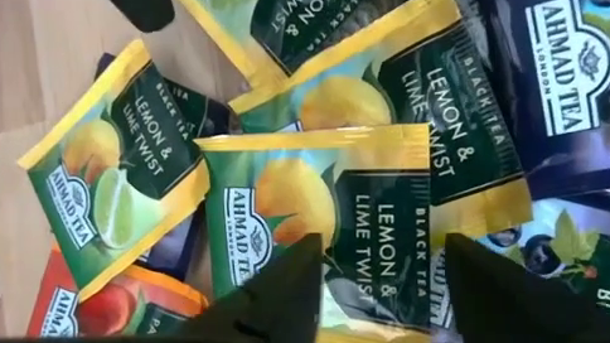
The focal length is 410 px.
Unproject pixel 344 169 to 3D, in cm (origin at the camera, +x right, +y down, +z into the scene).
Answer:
(1.1, 0.0, 11.3)

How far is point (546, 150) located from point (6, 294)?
0.22 m

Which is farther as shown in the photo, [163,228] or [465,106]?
[163,228]

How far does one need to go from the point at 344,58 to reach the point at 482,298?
78mm

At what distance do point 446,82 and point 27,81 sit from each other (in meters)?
0.17

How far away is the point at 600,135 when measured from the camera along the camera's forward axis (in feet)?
0.30

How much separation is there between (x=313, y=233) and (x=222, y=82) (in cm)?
7.3

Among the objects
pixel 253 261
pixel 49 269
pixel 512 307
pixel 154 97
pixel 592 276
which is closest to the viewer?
pixel 512 307

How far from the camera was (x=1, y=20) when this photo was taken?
19.3cm

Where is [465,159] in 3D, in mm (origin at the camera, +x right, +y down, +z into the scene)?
(43, -3, 105)

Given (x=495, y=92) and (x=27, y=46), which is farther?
(x=27, y=46)

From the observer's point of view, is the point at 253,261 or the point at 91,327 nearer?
the point at 253,261

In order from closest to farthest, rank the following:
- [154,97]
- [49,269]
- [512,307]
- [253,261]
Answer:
[512,307] < [253,261] < [154,97] < [49,269]

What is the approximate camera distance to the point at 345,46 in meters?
0.12

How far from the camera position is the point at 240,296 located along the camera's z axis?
0.07m

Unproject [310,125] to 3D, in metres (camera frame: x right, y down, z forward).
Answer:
(0.002, -0.014, 0.126)

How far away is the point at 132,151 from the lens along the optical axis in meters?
0.15

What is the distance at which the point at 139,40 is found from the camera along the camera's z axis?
157 millimetres

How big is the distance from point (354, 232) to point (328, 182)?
0.052 ft

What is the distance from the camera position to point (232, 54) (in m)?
0.14

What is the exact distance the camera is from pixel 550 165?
0.323ft

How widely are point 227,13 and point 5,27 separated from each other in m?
0.11

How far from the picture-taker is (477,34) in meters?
0.11
